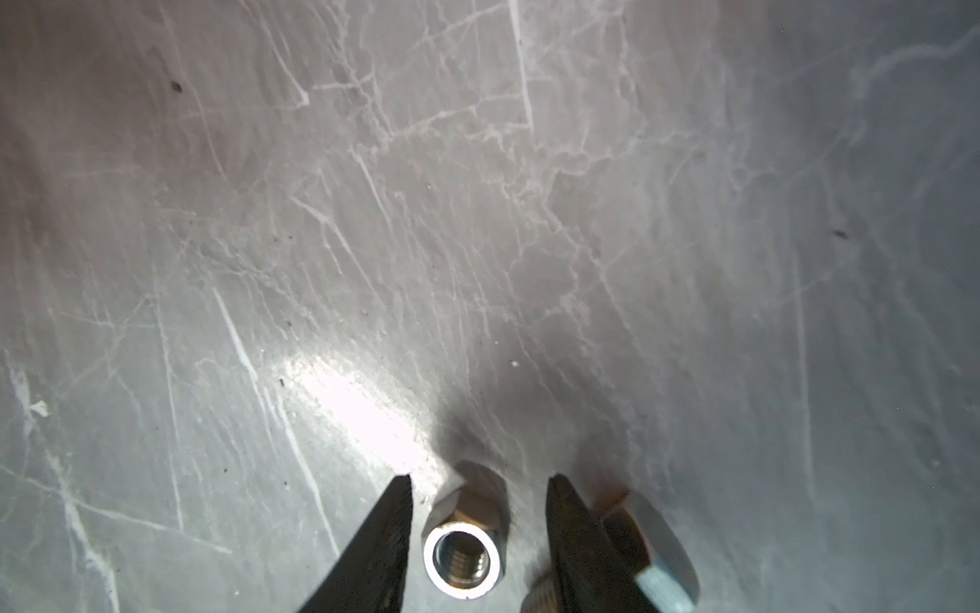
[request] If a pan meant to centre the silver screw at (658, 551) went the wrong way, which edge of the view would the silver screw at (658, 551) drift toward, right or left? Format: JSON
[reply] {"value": "right"}
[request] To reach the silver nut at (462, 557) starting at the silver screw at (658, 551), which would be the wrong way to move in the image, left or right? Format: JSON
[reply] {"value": "right"}
